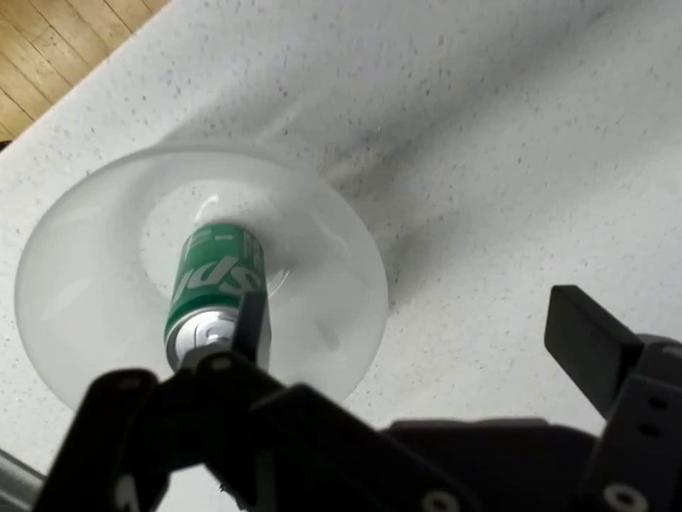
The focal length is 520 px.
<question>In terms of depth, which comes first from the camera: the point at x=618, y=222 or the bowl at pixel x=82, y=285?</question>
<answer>bowl at pixel x=82, y=285</answer>
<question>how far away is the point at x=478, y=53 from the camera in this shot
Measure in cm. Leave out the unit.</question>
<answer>33.1</answer>
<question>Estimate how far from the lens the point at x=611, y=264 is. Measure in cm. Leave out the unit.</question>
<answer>42.9</answer>
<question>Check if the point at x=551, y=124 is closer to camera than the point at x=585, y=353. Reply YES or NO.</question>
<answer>NO.</answer>
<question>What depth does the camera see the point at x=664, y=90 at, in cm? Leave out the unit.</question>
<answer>36.6</answer>
